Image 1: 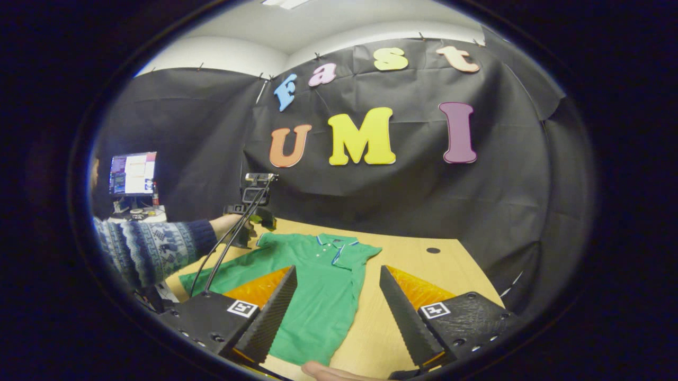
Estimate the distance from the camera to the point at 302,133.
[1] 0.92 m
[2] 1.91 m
1
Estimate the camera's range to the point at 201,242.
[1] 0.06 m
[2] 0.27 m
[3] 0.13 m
2
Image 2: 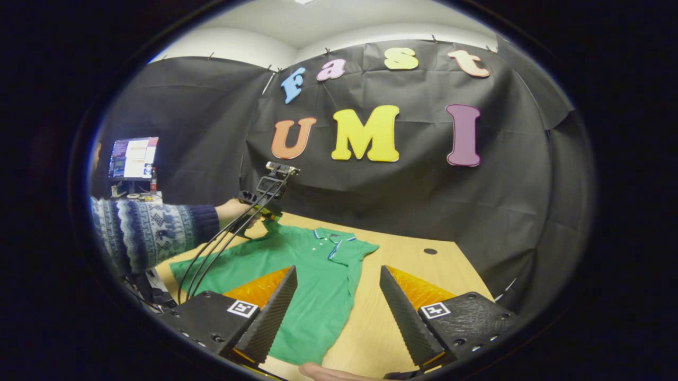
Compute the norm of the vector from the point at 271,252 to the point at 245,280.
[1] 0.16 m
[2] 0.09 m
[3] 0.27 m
1
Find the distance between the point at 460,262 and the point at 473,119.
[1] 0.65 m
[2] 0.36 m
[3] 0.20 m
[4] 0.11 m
1
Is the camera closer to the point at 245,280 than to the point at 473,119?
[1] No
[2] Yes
2
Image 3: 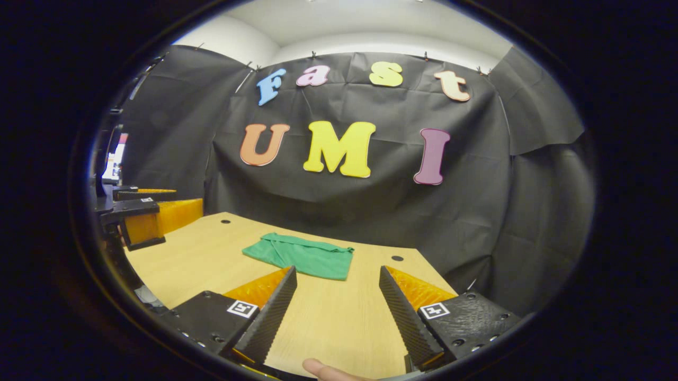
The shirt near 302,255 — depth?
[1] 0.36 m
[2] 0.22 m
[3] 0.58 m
3
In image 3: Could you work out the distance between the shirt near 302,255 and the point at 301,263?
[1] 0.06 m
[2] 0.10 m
1
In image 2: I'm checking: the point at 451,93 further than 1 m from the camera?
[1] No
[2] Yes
1
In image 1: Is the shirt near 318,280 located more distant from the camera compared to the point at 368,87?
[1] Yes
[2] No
2
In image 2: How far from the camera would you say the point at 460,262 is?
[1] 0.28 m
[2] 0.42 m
2
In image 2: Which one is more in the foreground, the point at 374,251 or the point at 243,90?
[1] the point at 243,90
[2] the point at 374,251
2
